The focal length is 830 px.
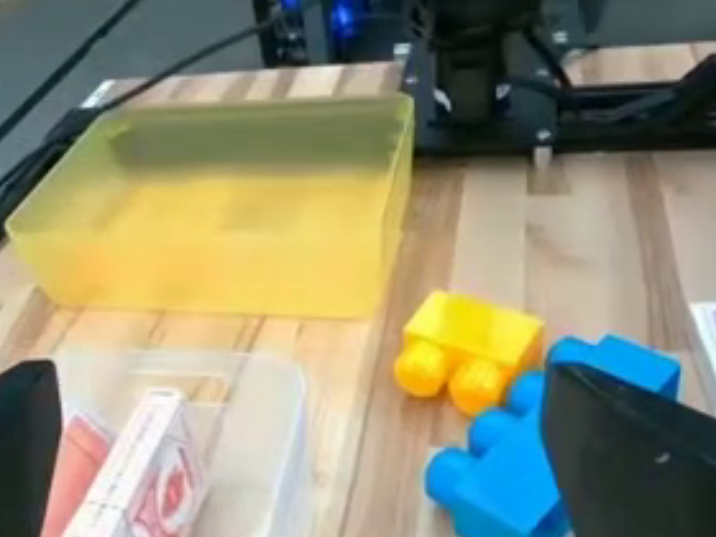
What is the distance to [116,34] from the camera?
3617 mm

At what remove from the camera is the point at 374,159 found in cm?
65.5

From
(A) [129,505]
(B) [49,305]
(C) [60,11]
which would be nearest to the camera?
(A) [129,505]

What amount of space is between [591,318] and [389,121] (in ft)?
0.733

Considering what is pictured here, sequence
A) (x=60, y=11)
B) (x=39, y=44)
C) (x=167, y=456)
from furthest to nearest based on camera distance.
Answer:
(x=60, y=11) > (x=39, y=44) > (x=167, y=456)

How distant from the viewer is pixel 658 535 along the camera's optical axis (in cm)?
8.8

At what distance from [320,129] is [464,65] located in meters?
0.116

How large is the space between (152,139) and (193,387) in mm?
333

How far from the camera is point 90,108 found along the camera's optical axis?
2.642 ft

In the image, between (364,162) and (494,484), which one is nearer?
(494,484)

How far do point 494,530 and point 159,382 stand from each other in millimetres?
169

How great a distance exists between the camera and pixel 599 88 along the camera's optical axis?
684 millimetres

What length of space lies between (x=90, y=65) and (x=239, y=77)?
2.734 metres

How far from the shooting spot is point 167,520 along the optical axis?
36.6 centimetres

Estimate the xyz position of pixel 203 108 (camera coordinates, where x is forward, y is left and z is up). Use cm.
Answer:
(65.1, 12.5, 12.8)

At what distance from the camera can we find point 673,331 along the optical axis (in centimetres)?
48.5

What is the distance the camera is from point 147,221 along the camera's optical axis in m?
0.638

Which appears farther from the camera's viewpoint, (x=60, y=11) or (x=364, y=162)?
(x=60, y=11)

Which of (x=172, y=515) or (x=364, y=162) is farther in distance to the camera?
(x=364, y=162)

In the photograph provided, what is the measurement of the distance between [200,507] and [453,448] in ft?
0.423

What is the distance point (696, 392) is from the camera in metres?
0.446

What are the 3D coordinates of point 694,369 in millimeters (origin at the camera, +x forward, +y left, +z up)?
(460, -172, -52)

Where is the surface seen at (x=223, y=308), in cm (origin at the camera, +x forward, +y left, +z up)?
(52.8, 8.8, -2.5)
